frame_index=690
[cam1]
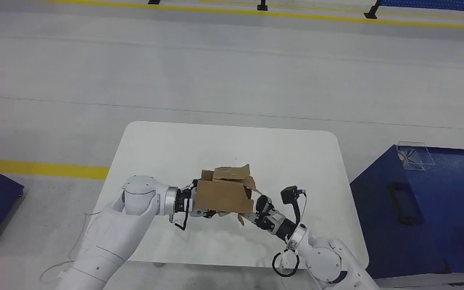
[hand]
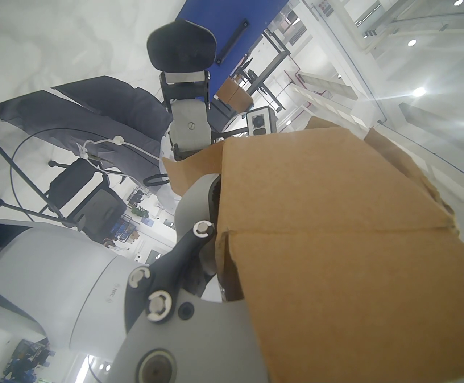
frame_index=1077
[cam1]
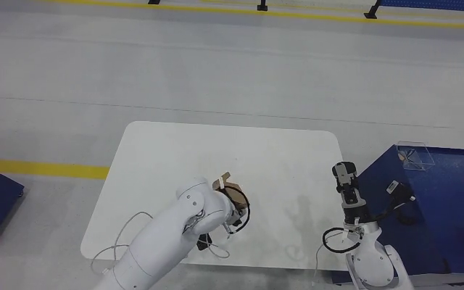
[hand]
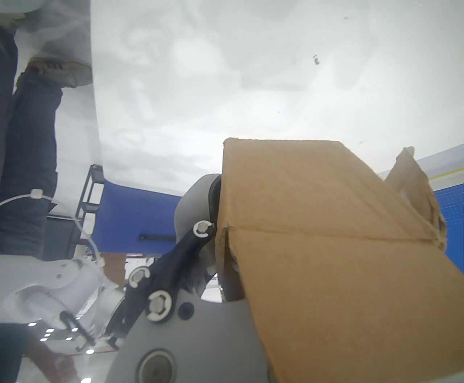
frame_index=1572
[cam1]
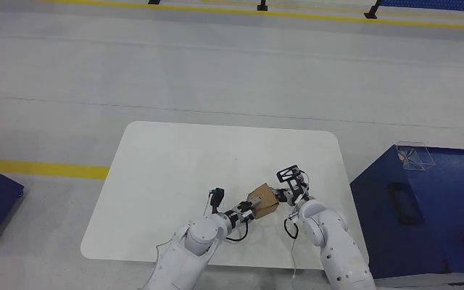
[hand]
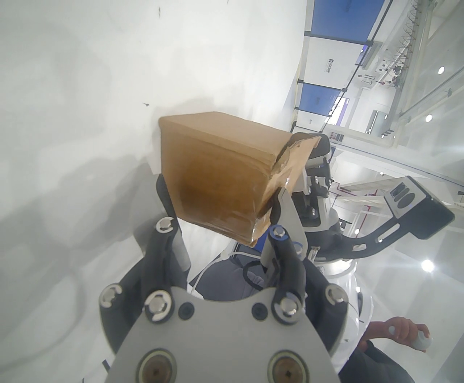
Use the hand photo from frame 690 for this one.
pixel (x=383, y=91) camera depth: 4472 millimeters
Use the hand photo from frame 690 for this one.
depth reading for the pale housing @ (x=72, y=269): 340 millimeters
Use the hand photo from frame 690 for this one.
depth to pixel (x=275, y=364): 45 millimeters
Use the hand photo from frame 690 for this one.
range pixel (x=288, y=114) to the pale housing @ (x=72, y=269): 7926 millimeters
